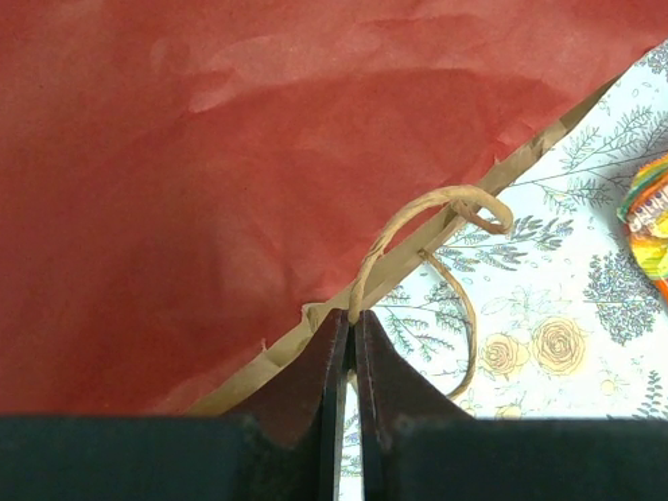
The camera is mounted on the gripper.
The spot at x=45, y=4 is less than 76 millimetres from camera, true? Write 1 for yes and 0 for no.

0

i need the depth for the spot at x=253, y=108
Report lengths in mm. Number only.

187

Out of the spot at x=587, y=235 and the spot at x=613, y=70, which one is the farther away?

spot at x=587, y=235

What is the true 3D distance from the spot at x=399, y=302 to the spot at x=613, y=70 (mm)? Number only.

175

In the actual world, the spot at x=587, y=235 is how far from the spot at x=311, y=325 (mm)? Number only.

250

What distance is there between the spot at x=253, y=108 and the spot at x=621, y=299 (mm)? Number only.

284

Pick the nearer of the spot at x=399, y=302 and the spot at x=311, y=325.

spot at x=311, y=325

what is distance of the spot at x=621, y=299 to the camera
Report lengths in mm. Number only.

342

